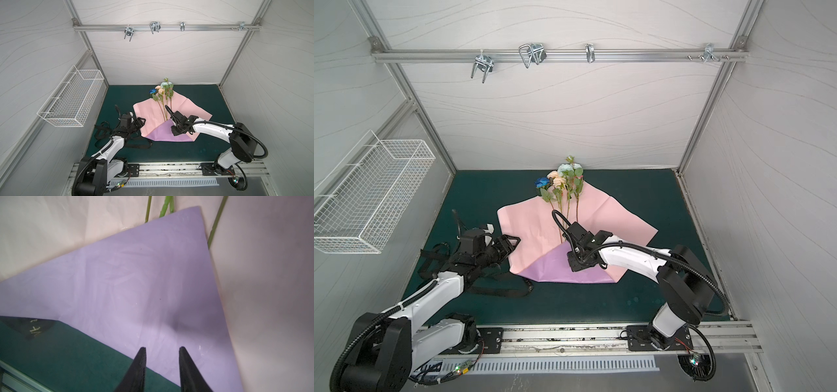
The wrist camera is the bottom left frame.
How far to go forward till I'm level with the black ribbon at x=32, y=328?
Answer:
Roughly 2.2 inches.
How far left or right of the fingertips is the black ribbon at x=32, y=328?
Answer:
Left 7.0 inches.
